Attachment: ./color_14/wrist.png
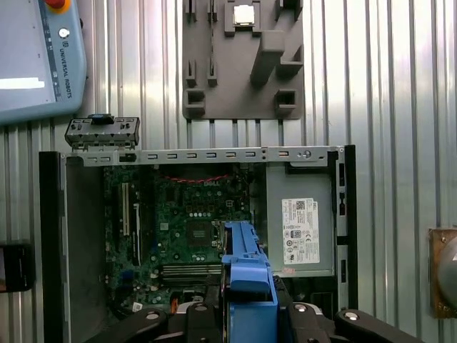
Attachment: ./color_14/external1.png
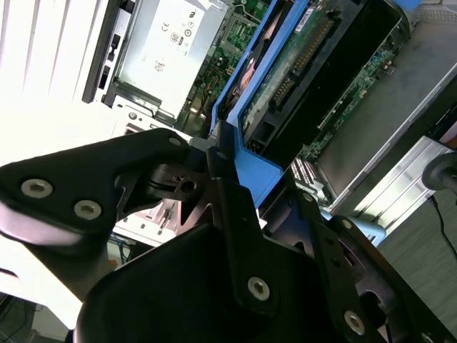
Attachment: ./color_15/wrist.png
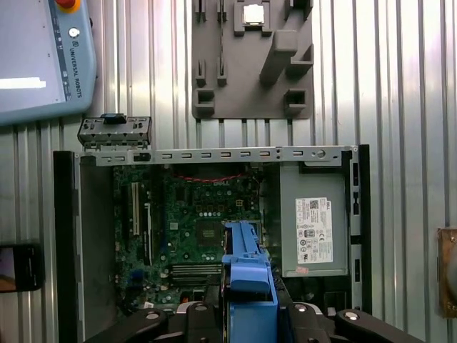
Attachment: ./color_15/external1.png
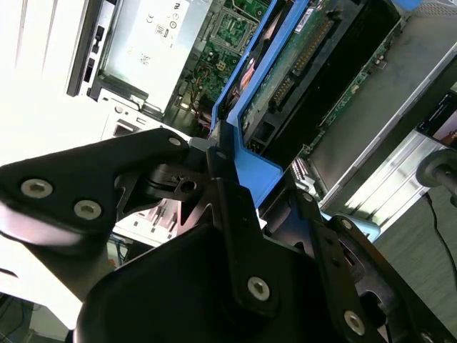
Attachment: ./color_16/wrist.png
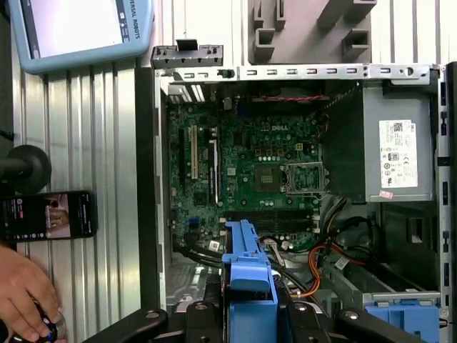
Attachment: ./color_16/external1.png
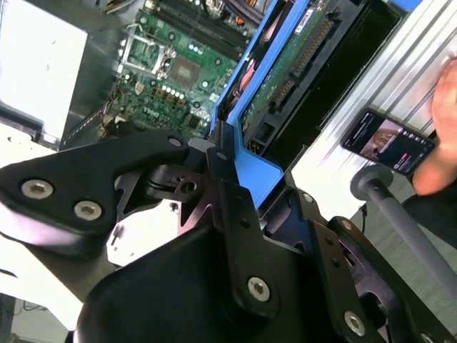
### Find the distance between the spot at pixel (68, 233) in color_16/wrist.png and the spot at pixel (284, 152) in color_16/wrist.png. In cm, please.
38.2

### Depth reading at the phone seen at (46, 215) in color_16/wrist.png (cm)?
46.6

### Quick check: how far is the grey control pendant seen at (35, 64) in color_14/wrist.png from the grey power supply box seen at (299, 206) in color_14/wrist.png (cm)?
46.5

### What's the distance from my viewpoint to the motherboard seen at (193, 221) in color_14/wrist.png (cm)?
47.1

